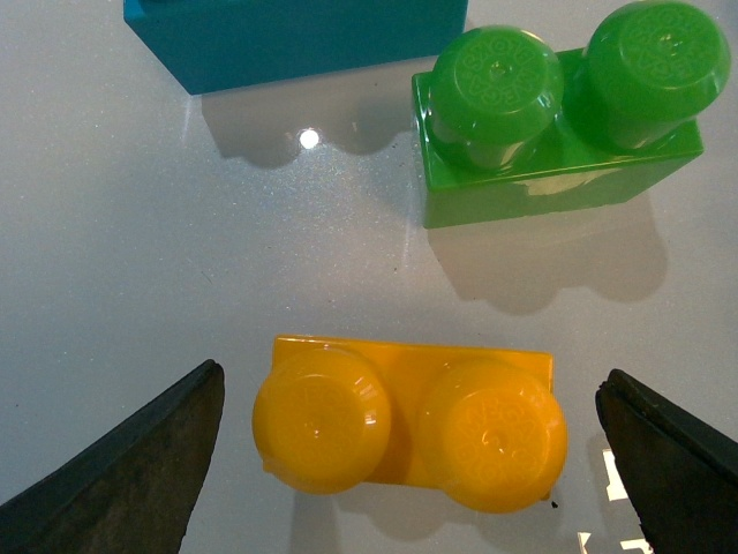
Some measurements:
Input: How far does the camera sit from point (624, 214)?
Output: 14.4 centimeters.
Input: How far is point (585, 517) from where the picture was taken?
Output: 13.1 centimeters.
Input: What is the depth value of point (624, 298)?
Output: 14.0 centimeters.
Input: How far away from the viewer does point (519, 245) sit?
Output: 14.6 centimeters.
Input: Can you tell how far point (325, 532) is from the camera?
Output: 13.7 centimeters.
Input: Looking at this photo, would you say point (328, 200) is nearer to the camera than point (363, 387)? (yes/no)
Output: No.
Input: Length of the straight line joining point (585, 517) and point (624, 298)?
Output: 6.6 centimeters.
